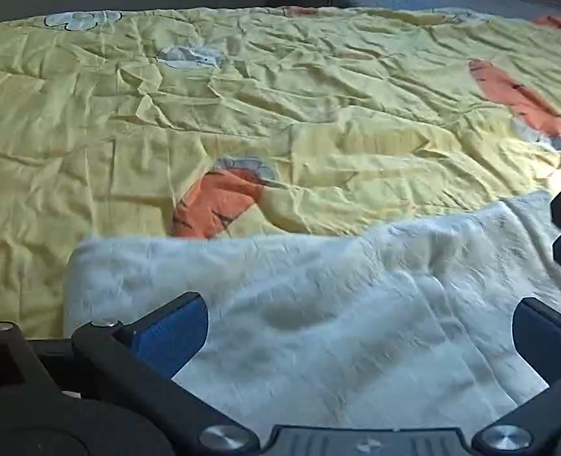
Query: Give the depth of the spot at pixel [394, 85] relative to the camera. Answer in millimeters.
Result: 467 millimeters
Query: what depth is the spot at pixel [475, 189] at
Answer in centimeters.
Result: 34.1 centimeters
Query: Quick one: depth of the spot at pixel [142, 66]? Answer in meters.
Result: 0.453 meters
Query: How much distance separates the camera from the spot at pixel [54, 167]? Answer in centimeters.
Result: 31.8 centimeters
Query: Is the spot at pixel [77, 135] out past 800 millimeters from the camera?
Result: no
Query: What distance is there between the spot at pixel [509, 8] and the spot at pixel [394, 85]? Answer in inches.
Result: 32.4 inches
